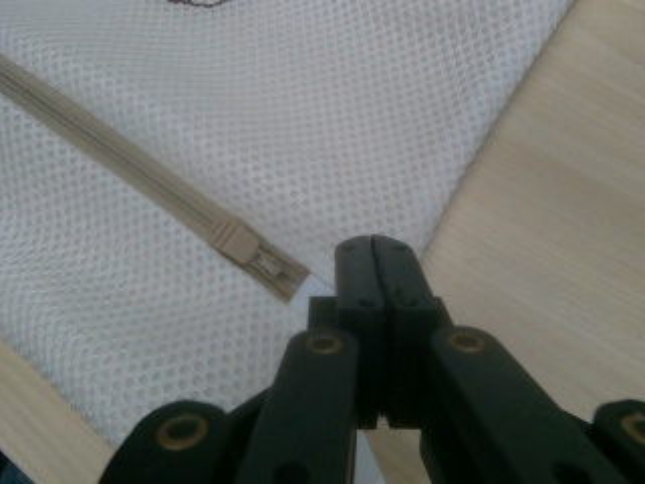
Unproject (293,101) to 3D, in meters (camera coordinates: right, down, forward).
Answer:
(-0.011, -0.055, 0.172)

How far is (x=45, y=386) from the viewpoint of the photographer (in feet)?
0.523

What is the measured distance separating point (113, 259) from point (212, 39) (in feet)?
0.327

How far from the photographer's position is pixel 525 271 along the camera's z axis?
147mm

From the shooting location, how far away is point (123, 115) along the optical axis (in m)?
0.172

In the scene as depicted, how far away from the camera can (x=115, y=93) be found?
174 millimetres

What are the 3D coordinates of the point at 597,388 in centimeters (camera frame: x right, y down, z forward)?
(8.7, 4.6, 13.5)

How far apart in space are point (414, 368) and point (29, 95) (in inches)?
7.45

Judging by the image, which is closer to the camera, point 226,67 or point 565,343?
point 565,343

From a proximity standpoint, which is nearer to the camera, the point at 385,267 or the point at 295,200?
the point at 385,267

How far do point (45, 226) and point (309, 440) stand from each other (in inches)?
6.46

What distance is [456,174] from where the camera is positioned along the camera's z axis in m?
0.155

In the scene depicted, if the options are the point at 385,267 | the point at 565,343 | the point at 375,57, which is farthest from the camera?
the point at 375,57

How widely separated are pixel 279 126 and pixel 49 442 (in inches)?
5.55

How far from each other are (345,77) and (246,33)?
0.158 ft

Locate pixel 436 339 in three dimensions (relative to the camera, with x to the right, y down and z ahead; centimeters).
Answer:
(1.7, 1.5, 6.7)

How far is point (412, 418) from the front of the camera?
7.2 cm

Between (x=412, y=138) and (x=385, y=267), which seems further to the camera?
(x=412, y=138)

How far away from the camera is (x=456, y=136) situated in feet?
0.519

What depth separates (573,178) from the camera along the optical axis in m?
0.152

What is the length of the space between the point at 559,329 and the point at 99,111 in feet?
0.613

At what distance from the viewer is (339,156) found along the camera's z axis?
0.163 metres

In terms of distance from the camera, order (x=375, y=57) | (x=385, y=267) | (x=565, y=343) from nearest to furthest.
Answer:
(x=385, y=267) → (x=565, y=343) → (x=375, y=57)
